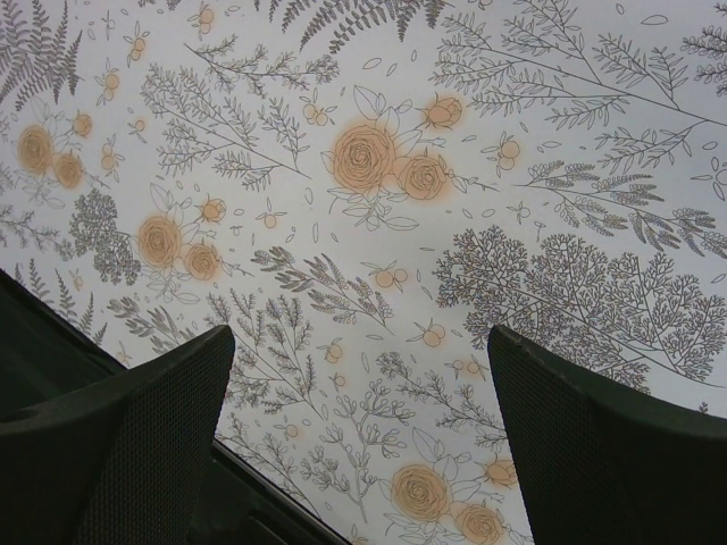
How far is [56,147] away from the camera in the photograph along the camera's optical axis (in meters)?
0.363

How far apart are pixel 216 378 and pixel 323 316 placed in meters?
0.171

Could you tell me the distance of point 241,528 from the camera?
34.0 centimetres

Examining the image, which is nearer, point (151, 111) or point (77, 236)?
point (151, 111)

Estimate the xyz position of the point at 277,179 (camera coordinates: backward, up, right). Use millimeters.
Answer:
(-302, 66, -58)

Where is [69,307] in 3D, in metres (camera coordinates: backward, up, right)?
(-0.374, -0.025, -0.249)

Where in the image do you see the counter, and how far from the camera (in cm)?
[568,136], 24.5 cm

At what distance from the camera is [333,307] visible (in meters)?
0.298

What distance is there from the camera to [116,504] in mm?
80

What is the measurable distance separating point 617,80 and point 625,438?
0.751 feet

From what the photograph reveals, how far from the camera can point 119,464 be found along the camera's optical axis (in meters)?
0.081

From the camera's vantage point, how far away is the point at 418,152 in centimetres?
27.1

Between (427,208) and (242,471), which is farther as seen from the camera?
(242,471)

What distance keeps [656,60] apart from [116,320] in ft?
1.322

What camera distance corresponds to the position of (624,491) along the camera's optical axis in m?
0.072

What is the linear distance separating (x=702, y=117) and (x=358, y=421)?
0.859 ft

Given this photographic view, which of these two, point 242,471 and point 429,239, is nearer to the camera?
point 429,239

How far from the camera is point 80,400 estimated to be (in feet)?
0.278
